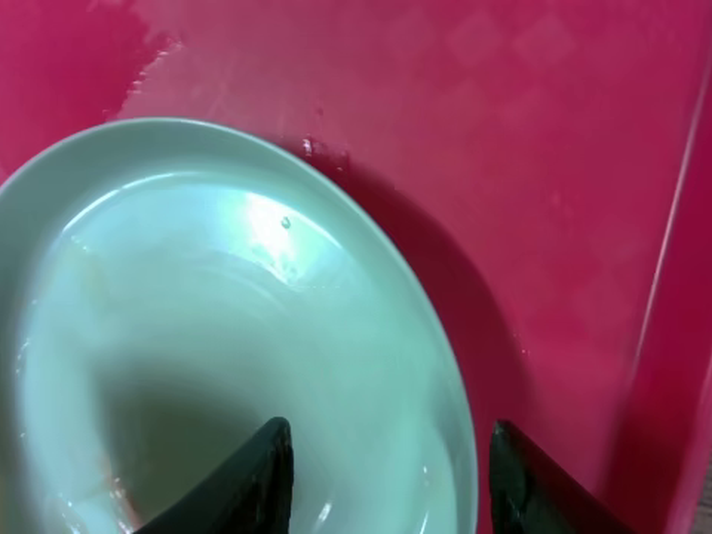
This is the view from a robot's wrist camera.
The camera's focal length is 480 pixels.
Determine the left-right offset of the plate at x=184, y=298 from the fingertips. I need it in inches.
Approximately 2.6 in left.
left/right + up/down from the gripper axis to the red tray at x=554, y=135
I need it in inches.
It's 1.6 in right and 2.0 in up in the gripper's frame.
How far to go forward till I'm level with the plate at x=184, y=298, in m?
About 0.061 m, forward only.
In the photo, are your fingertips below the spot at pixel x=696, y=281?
Yes.
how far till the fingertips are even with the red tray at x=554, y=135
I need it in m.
Around 0.052 m to go.
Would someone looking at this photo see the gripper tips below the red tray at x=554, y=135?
Yes.
